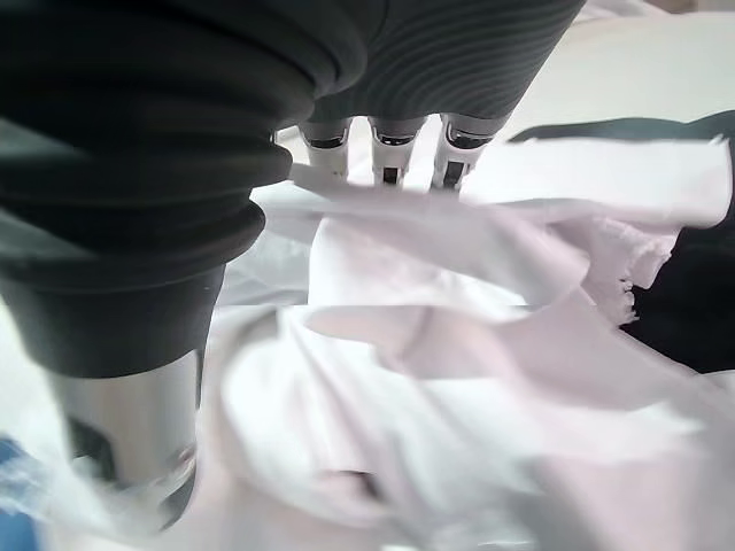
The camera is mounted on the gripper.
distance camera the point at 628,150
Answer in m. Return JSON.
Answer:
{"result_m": 0.16}
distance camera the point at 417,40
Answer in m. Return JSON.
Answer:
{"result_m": 0.06}
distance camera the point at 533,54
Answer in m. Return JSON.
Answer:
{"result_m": 0.07}
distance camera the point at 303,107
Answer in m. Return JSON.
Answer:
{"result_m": 0.06}
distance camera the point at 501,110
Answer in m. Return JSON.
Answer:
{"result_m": 0.10}
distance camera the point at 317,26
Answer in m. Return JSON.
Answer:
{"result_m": 0.05}
